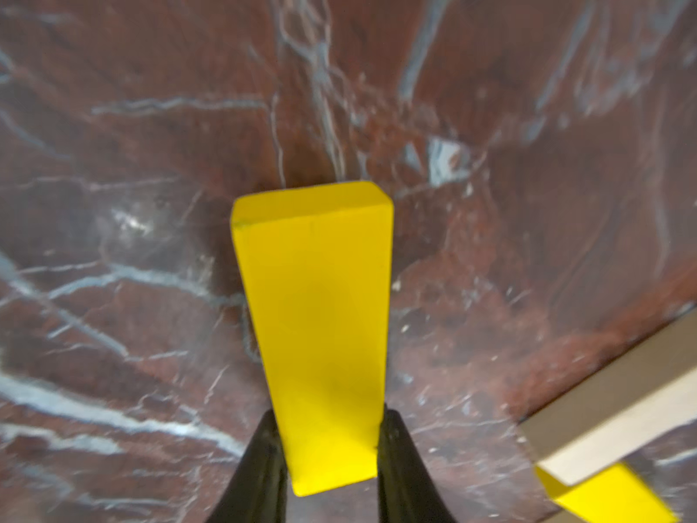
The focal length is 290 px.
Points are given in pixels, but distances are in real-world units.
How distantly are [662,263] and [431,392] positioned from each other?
8.2cm

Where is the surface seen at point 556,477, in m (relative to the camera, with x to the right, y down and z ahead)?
(0.090, 0.087, 0.132)

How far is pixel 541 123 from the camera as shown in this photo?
70mm

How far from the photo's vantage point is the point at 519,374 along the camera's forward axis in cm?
11.1

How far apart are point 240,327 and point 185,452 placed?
5.8cm

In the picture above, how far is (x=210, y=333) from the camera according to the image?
82 mm

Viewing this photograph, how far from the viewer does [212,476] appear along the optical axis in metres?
0.112

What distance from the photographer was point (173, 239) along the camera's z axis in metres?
0.068

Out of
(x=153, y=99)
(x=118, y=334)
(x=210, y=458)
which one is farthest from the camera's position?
(x=210, y=458)

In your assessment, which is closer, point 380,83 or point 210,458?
point 380,83

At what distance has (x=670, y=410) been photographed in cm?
10.8

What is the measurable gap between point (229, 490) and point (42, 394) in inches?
2.67

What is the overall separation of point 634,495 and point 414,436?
109 millimetres

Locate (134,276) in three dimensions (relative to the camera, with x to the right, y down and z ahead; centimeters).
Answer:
(-5.4, 0.3, 7.0)

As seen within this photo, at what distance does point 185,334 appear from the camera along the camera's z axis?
0.264ft

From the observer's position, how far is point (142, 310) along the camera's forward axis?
0.075 meters

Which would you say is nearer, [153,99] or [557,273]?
[153,99]

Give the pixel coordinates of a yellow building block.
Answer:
(315, 327)
